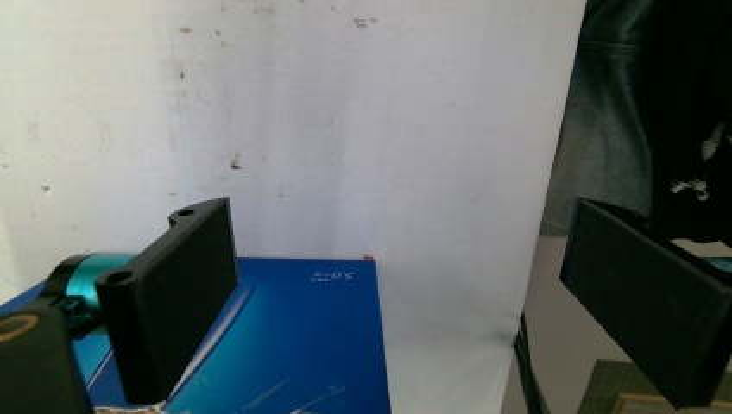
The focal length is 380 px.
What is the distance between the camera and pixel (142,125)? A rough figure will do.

29 centimetres from the camera.

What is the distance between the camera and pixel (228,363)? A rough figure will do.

20 centimetres from the camera.

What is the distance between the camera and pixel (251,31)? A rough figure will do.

27 centimetres from the camera.

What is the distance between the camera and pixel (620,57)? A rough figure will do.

40 centimetres from the camera.

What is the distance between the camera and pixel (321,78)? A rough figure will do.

28 centimetres from the camera.

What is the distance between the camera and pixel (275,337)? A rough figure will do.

23 centimetres from the camera.

